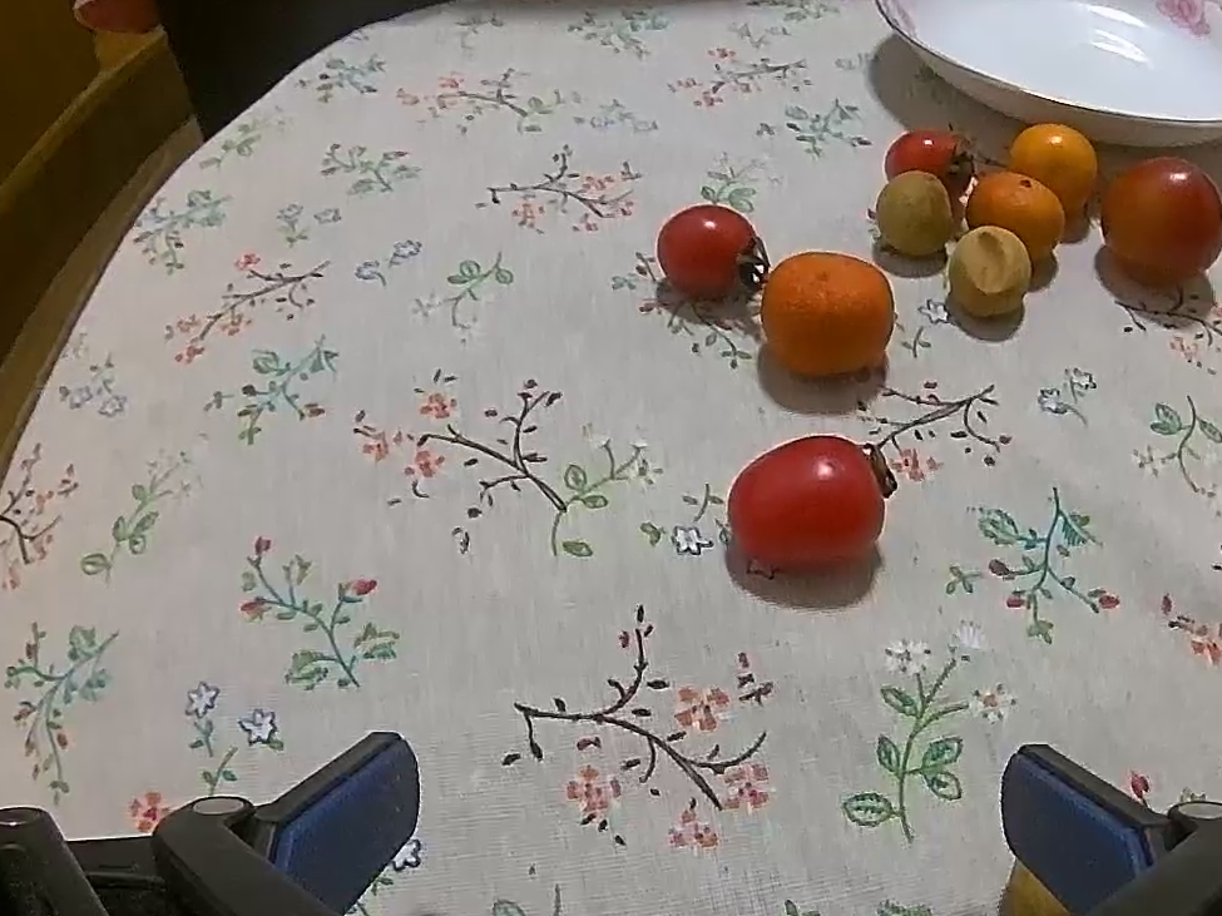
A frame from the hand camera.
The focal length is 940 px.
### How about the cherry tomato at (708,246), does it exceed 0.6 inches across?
yes

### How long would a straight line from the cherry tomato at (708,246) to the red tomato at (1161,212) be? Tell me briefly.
About 5.5 inches, straight-line.

